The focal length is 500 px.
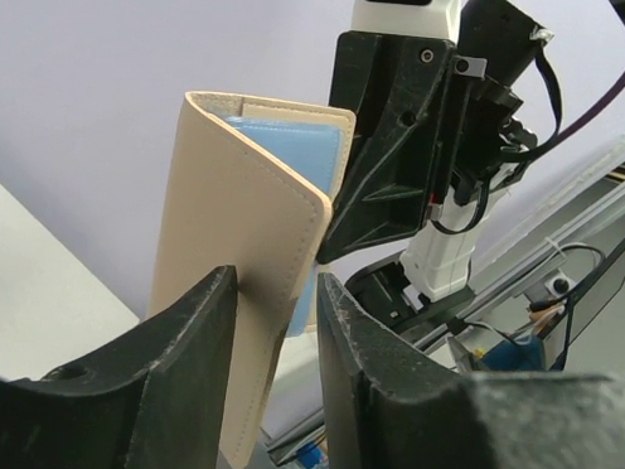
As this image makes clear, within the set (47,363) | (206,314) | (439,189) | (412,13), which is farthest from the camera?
(47,363)

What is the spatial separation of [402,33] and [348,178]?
91 mm

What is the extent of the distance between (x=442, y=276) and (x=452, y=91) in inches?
11.66

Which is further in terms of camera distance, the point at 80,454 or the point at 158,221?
the point at 158,221

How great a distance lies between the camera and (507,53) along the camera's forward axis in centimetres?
30.4

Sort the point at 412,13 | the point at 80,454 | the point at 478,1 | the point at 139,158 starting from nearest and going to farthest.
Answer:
1. the point at 80,454
2. the point at 412,13
3. the point at 478,1
4. the point at 139,158

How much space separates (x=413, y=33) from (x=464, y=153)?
0.441 feet

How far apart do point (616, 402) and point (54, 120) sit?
859 mm

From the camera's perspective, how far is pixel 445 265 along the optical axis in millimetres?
513

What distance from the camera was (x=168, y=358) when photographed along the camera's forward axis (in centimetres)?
8.1

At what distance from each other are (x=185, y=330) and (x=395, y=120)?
0.578 ft

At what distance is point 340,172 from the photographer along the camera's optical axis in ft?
0.696

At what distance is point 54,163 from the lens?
77.2cm

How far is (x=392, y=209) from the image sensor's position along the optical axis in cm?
26.6

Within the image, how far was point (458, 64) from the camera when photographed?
254mm

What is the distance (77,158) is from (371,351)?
2.632 feet

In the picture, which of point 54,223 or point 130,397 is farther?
point 54,223

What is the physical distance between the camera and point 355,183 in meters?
0.230

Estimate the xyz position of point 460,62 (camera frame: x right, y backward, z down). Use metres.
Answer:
(0.075, -0.253, -0.088)

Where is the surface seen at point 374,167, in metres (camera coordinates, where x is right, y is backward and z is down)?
(0.029, -0.236, -0.032)

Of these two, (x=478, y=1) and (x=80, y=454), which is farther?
(x=478, y=1)

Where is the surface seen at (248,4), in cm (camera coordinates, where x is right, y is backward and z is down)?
(-9.7, -74.0, -35.0)

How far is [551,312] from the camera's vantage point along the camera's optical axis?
67.2cm
